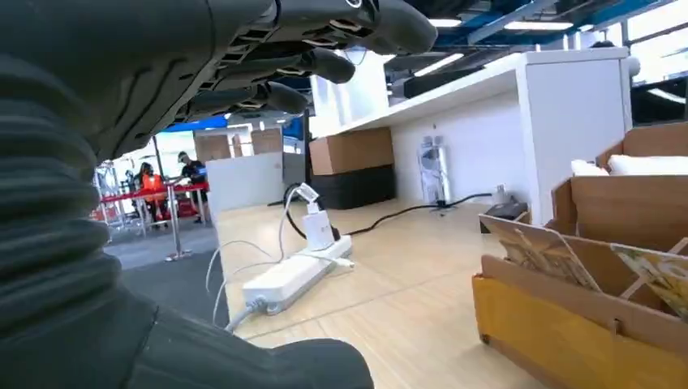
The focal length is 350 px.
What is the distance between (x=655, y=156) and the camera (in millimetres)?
282

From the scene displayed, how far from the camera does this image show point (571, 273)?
0.596ft

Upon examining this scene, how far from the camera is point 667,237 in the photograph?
234 mm

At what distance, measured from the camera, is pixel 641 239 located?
24.8cm

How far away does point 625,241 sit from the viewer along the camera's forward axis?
0.839 ft

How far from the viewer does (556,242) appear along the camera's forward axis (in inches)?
6.86
